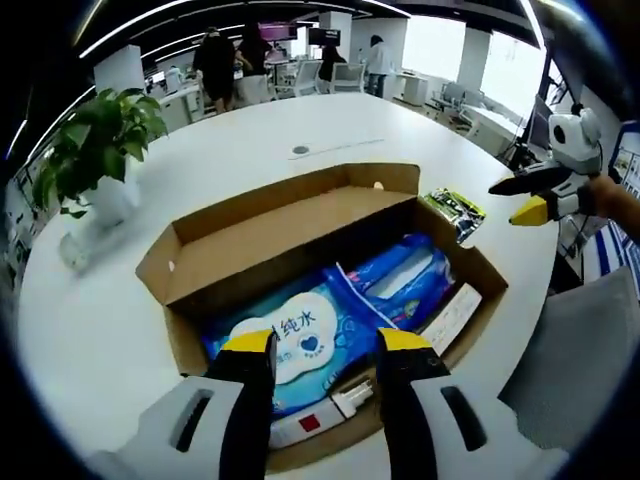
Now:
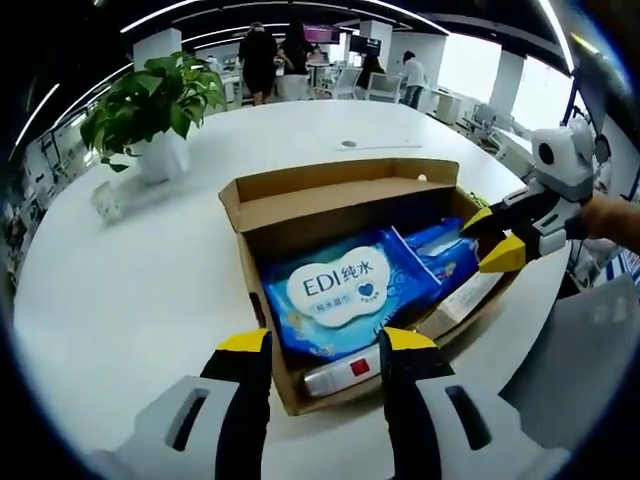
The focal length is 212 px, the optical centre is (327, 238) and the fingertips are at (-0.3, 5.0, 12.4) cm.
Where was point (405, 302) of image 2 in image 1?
[354, 357]
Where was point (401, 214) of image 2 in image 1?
[353, 240]
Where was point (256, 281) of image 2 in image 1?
[190, 352]
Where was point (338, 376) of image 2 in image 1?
[289, 431]
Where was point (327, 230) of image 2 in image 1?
[266, 276]
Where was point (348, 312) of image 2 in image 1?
[292, 369]
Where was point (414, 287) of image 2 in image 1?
[365, 336]
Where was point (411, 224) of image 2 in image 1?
[368, 248]
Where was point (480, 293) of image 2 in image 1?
[454, 330]
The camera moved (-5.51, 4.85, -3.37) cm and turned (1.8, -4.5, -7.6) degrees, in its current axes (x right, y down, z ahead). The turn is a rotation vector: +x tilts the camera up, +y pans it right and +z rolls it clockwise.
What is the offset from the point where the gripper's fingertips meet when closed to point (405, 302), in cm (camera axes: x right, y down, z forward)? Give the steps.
Same point in image 1: (354, 357)
Lens distortion: too large to triangulate
Depth ≈ 19.7 cm
Right of the camera ≈ 7.9 cm
Down from the camera ≈ 6.4 cm
Offset = (right, down, depth) - fingertips = (7.9, 6.4, 19.7) - (-0.3, 5.0, 12.4) = (8.2, 1.4, 7.3) cm
Between the fingers? no
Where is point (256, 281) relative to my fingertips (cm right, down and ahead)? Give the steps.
Same point in image 1: (190, 352)
Lens distortion: too large to triangulate
Depth ≈ 16.8 cm
Right of the camera ≈ -5.9 cm
Down from the camera ≈ 3.6 cm
Offset = (right, down, depth) - fingertips = (-5.9, 3.6, 16.8) - (-0.3, 5.0, 12.4) = (-5.6, -1.4, 4.4) cm
Between the fingers? no
